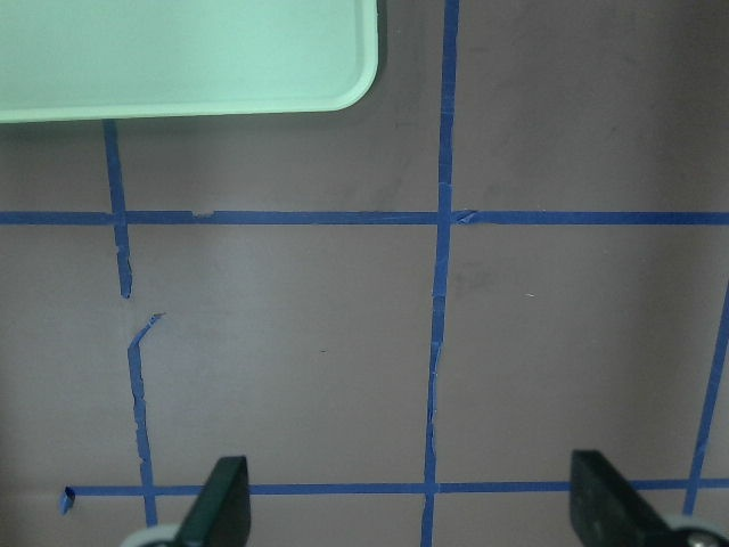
How far is pixel (9, 214) from where the picture was taken?

39.0cm.

What depth would a depth sensor at the camera report for pixel (515, 405)?

44.7cm.

Give an estimate of the distance between pixel (9, 214) and pixel (681, 241).

51.2cm.

Does pixel (228, 244) fall at a range of less than 50cm from the camera? True or false?

True.

What distance is pixel (681, 241) from the camera at?

41.3cm.

Checking: how far is pixel (640, 185) from my camera right now?

40.0cm.

